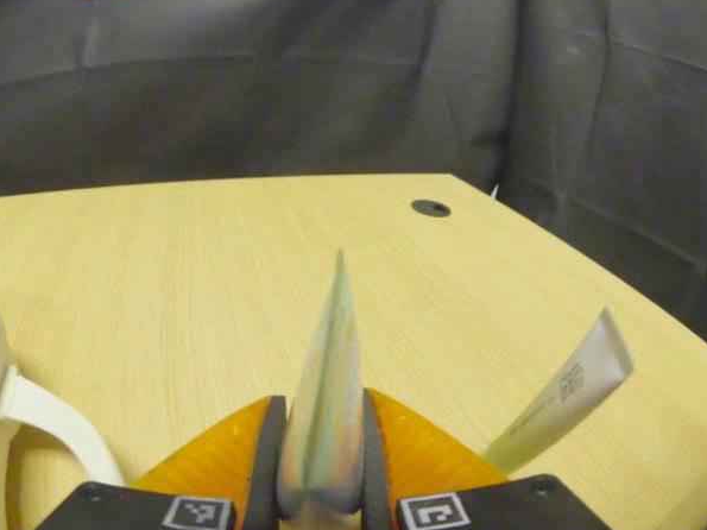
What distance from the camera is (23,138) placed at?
50.9cm

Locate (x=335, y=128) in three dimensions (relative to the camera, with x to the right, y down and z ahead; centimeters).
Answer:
(-3.5, -33.4, 77.5)

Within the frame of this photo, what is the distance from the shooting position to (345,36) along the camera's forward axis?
0.646 meters

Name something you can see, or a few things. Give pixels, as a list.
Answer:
- wooden table (177, 275)
- pale green tube (332, 333)

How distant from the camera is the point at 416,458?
92 mm

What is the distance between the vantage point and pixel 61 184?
60.6 centimetres

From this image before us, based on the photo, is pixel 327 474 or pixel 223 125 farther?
pixel 223 125

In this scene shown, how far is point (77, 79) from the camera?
0.498 metres

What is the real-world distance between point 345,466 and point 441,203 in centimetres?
59.4

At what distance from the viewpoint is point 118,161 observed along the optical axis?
2.083ft

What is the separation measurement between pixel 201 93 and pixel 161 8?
8.61 inches

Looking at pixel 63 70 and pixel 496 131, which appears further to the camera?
pixel 496 131

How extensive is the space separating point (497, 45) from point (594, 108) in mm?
290

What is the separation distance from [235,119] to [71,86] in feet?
1.169

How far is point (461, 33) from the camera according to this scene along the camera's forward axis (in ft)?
2.240

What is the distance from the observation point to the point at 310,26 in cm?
61.0

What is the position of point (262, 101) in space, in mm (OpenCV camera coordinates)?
(-180, -371, 680)
